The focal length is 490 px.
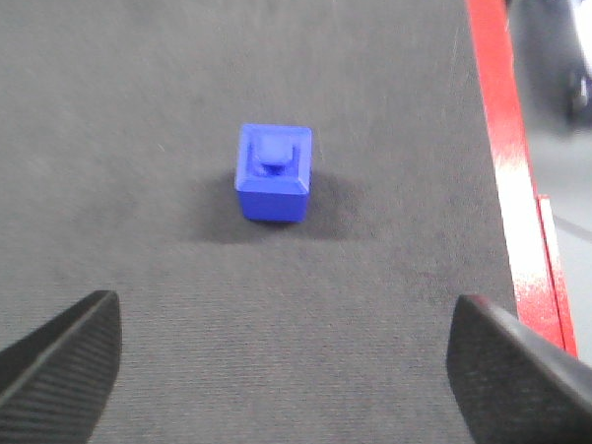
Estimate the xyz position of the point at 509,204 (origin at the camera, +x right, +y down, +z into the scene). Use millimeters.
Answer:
(164, -14, 378)

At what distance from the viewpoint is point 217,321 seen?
0.346 metres

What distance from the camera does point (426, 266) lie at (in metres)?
0.362

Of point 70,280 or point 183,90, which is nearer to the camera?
point 70,280

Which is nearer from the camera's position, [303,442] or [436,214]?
[303,442]

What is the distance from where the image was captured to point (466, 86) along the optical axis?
40.3 centimetres

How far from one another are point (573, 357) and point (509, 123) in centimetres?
34.4

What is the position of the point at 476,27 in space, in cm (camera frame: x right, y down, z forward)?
(15.5, -16.9, 42.0)

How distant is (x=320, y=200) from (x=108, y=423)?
0.212 meters

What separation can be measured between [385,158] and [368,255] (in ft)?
0.260

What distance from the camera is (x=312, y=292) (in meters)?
0.354

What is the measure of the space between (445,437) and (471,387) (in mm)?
253

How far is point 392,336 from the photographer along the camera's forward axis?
0.348 m

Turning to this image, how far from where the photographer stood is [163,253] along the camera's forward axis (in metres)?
0.359

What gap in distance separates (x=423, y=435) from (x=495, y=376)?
0.261m

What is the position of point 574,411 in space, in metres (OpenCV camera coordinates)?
(0.042, 0.029, 0.076)

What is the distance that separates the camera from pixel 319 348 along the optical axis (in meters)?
0.344

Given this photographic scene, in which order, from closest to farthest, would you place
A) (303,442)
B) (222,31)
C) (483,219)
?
(303,442) → (483,219) → (222,31)

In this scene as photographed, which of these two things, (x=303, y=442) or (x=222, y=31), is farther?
(x=222, y=31)

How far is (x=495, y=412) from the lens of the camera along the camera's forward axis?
9.9 cm

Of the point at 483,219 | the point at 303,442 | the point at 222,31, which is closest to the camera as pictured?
the point at 303,442

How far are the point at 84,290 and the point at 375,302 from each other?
8.22 inches

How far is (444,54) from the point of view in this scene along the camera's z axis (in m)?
0.411
